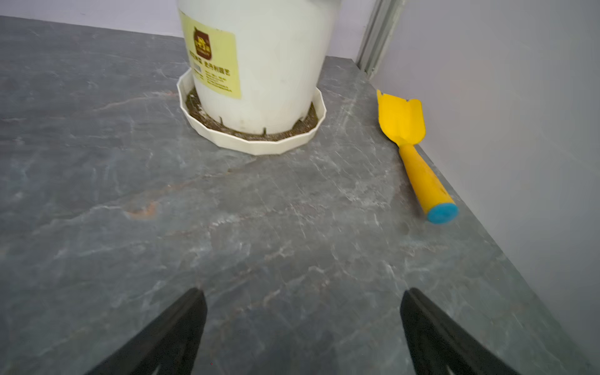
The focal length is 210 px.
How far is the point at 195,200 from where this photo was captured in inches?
6.58

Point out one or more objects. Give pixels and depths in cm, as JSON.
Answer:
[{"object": "white pot", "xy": [259, 65], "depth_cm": 16.9}, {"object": "yellow shovel", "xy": [418, 172], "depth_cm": 21.1}]

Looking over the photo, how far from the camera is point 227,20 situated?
145 millimetres

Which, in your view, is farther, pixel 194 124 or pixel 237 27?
pixel 194 124

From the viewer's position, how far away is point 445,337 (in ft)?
0.22

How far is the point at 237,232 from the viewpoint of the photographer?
0.520ft

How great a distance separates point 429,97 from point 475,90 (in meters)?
0.07

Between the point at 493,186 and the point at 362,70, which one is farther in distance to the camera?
the point at 362,70

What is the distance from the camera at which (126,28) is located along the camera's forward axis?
0.31 metres

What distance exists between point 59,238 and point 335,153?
0.741 feet

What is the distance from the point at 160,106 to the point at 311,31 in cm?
17.2

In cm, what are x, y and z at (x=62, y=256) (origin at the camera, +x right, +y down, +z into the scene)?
(-14.5, 4.2, 12.8)

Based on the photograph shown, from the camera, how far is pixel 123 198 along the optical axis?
6.17 inches

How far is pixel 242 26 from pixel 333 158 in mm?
136

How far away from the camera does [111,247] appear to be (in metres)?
0.14

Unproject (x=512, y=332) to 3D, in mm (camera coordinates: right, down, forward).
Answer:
(155, 103, 154)

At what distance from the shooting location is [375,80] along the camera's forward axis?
44.7cm
